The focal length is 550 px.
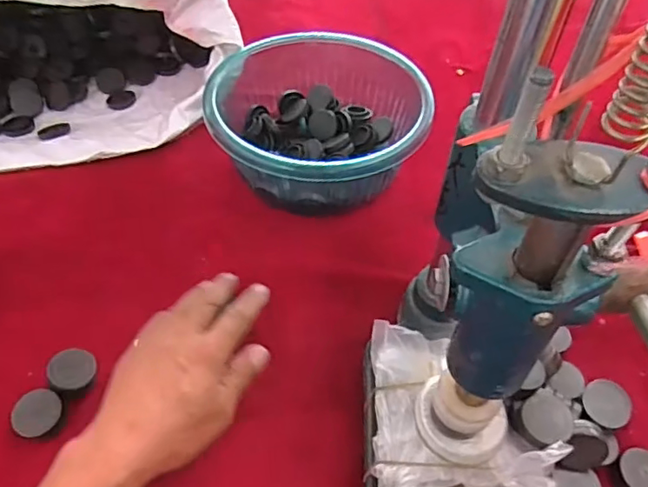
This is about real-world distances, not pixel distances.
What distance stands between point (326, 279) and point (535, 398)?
196mm

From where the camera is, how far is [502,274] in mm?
235

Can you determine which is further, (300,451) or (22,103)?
(22,103)

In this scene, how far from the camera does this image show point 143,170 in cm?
55.6

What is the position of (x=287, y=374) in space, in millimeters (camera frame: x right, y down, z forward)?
(-27, 98, 414)

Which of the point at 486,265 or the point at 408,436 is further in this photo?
the point at 408,436

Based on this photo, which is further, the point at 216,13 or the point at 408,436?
the point at 216,13

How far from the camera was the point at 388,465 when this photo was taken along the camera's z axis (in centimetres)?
35.4

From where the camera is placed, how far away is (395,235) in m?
0.50

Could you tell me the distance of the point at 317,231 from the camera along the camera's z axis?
51.7 centimetres

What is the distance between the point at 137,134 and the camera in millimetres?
589

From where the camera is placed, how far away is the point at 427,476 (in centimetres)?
35.1

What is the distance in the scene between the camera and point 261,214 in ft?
1.71

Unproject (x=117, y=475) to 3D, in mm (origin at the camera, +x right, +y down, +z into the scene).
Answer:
(-119, 133, 316)

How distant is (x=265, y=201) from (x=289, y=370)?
0.588 ft

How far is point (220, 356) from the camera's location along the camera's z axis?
387 millimetres

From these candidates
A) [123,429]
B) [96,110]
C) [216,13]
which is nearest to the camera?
[123,429]

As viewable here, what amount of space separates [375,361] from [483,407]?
9.2cm

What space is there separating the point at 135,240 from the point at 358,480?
0.28 meters

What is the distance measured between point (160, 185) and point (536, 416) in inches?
15.31

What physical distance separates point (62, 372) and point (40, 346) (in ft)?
0.16

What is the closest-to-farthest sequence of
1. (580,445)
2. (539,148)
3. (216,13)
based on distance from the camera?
(539,148) → (580,445) → (216,13)

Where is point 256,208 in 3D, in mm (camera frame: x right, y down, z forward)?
(-64, -34, 524)
